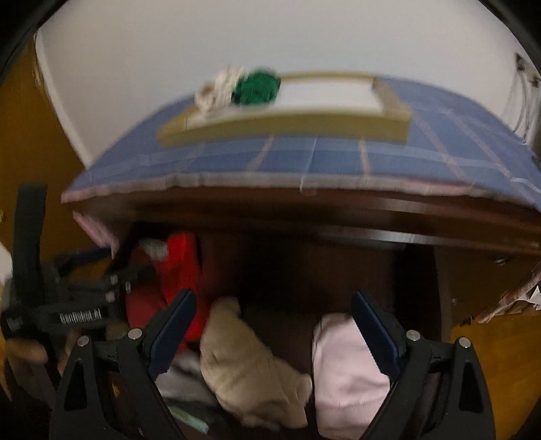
Query: The point at (290,380) or the point at (142,99): which one is farther away from the camera?
Result: the point at (142,99)
Query: Measure the point at (352,253) to the point at (437,196), straight line. [cm]
Result: 14.9 centimeters
Query: Tell me the distance between the point at (422,106) and the point at (290,380). [cm]
Result: 38.3 centimeters
